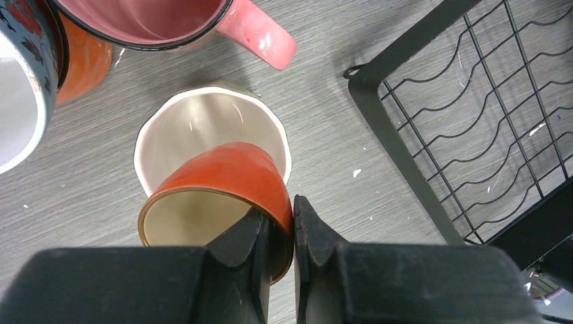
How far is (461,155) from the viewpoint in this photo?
304 millimetres

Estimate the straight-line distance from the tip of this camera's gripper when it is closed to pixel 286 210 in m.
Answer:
0.034

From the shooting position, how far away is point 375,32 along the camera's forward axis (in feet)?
0.866

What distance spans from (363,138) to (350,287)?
0.279 m

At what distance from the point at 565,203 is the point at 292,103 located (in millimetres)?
340

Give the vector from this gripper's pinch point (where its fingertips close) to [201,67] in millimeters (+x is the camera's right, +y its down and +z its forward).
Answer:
(-68, -98, 94)

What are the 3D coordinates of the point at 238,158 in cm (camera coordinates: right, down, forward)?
(-2.0, -0.2, 12.5)

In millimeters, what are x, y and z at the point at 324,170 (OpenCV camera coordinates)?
(39, 7, 302)

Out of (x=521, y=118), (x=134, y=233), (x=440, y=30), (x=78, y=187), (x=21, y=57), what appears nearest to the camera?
(x=21, y=57)

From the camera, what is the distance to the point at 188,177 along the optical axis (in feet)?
0.348

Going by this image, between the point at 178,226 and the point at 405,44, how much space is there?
202 mm

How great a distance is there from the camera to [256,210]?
0.110m

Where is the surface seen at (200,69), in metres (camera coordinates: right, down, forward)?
(-0.072, -0.079, 0.244)

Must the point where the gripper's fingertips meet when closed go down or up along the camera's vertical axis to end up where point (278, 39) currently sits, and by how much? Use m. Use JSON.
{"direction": "up", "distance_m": 0.081}

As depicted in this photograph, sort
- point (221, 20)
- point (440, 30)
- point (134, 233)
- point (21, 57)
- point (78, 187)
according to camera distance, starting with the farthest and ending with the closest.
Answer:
point (134, 233)
point (78, 187)
point (440, 30)
point (221, 20)
point (21, 57)

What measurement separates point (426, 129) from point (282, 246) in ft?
0.757

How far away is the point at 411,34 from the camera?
0.224 metres

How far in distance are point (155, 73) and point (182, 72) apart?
0.86 inches

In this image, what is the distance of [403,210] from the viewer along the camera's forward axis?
34.2 cm

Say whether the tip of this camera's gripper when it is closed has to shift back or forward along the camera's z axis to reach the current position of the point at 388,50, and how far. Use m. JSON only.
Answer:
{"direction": "forward", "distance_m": 0.078}

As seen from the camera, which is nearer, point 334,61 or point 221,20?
point 221,20

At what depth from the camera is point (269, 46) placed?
14.9 cm

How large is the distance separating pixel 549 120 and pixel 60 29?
1.423 feet

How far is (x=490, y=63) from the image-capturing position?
0.907ft

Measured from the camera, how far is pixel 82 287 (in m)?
0.031

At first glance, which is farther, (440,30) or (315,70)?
(315,70)

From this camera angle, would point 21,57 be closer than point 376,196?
Yes
